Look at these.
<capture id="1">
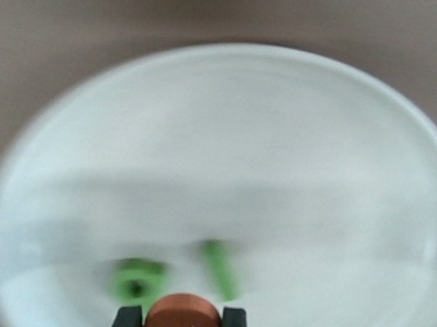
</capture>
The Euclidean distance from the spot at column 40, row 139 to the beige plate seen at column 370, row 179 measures 13.1 centimeters.
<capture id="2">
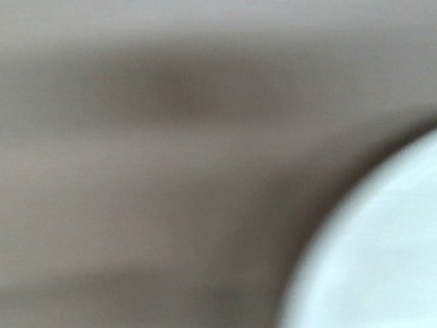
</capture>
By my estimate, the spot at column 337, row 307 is 21.5 centimeters from the camera.
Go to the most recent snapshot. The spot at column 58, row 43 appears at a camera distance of 19.8 centimeters.
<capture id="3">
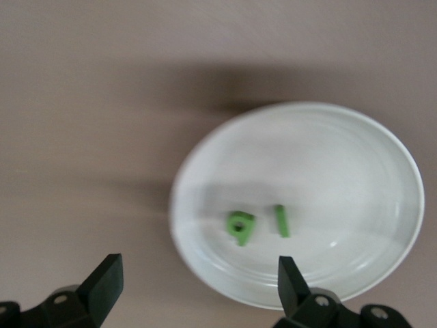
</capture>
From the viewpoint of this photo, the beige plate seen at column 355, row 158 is 20.7 centimeters away.
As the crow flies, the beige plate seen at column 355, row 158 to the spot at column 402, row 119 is 4.3 centimeters.
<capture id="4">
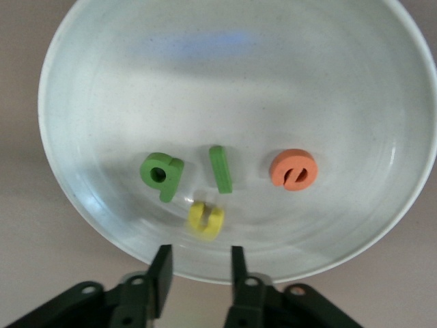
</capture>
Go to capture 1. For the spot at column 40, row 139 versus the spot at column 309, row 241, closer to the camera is the spot at column 40, row 139.
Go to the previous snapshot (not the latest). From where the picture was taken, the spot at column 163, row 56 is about 19.4 centimeters away.
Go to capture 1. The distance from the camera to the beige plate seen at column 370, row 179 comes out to 20.8 centimeters.
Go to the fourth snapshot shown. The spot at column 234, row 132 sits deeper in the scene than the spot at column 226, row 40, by 2.7 centimeters.
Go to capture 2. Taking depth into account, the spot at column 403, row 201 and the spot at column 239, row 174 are 6.2 centimeters apart.
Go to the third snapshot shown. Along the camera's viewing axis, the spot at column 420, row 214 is 20.1 centimeters out.
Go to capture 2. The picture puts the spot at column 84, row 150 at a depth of 20.8 centimeters.
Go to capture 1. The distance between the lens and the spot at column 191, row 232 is 22.1 centimeters.
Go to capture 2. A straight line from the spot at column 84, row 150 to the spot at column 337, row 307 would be 11.7 centimeters long.
